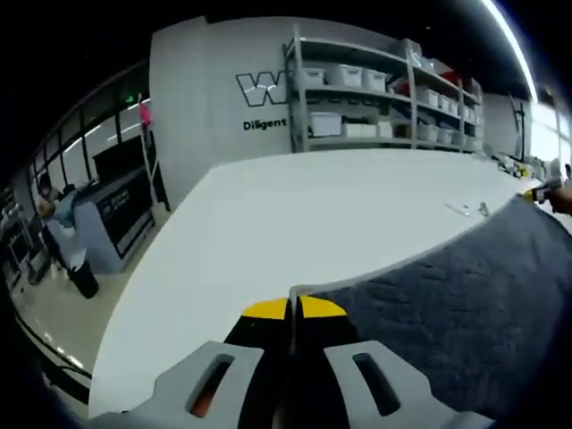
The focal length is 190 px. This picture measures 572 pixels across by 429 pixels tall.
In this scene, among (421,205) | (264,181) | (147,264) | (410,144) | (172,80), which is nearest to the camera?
(147,264)

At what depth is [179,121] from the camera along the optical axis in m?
1.756

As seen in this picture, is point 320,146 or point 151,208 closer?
point 151,208

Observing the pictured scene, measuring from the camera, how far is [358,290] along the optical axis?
5.05 inches

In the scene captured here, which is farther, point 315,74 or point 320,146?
point 320,146

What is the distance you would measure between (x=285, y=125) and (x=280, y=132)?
0.114 metres

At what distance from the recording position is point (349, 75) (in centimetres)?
147.5

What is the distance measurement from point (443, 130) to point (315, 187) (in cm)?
332.9

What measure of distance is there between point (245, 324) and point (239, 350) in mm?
20

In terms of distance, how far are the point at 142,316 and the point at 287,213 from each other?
219 mm

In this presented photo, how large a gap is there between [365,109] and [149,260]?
114.71 inches

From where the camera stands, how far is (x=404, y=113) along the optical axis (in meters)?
2.357

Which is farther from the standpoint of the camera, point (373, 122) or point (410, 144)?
point (373, 122)

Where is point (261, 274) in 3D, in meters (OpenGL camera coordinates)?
(-0.024, -0.054, -0.162)

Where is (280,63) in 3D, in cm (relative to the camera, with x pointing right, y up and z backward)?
(-11.1, 185.8, -183.0)

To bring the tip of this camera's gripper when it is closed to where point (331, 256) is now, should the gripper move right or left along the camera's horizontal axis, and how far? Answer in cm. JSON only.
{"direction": "right", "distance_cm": 4.2}

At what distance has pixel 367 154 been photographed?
660 millimetres

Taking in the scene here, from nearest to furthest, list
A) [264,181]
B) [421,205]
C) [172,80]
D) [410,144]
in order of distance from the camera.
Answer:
[421,205] → [264,181] → [172,80] → [410,144]

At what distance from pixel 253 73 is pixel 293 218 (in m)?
2.352

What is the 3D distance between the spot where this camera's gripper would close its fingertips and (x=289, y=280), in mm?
30

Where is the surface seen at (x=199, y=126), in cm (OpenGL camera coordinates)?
(-103.2, 101.1, -187.0)

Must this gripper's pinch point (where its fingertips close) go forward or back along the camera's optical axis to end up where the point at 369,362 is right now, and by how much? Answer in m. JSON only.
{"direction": "back", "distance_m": 0.070}

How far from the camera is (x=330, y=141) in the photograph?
187.7 cm

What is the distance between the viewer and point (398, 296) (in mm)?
115

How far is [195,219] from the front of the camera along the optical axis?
0.273m

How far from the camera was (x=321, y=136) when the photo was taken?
1.996 metres

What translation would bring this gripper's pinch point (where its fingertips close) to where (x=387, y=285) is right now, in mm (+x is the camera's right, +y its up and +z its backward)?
(79, -5, -2)
